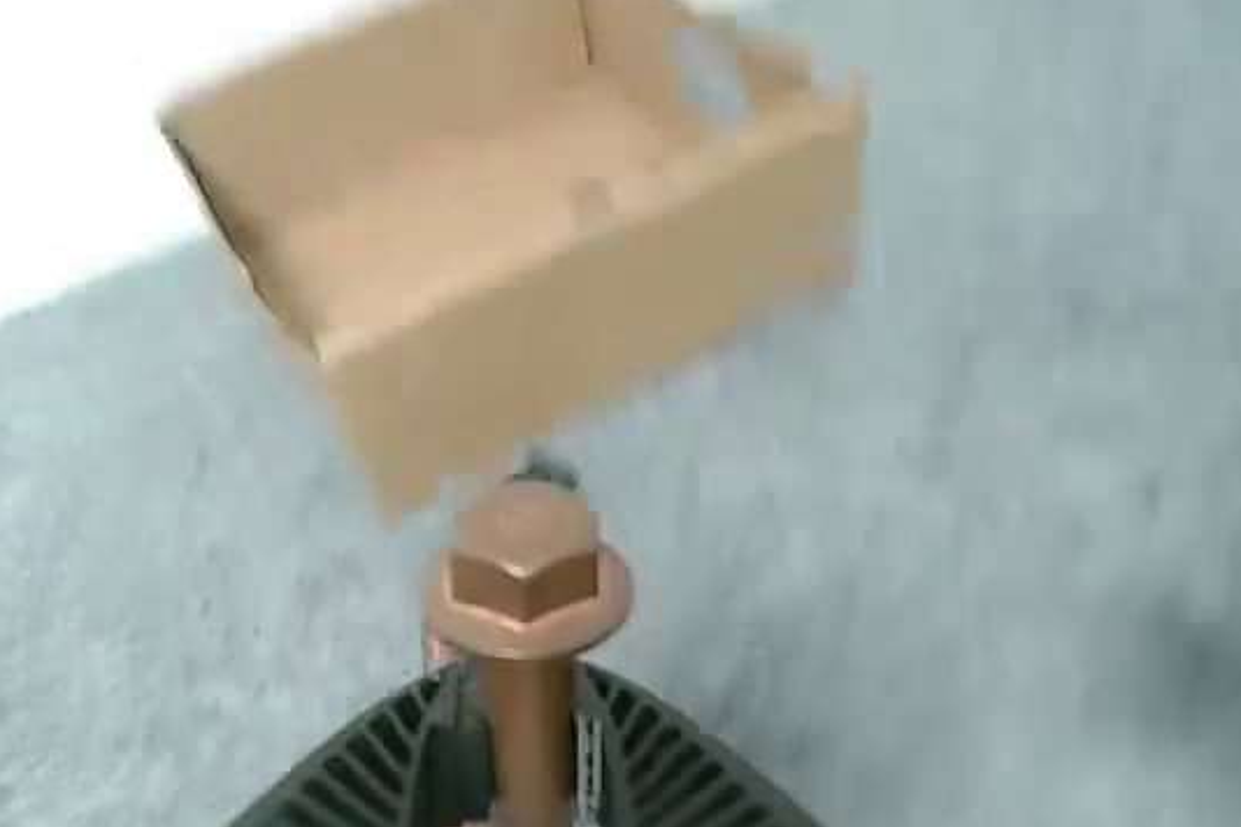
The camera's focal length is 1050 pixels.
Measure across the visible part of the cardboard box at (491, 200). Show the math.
True size ≈ 21.1 cm
Opposite edges: (275, 316), (777, 47)
Size in pixels = √((777 - 275)² + (316 - 47)²) = 570 px
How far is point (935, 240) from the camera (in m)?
0.39
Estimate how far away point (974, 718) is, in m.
0.27
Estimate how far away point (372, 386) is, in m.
0.30
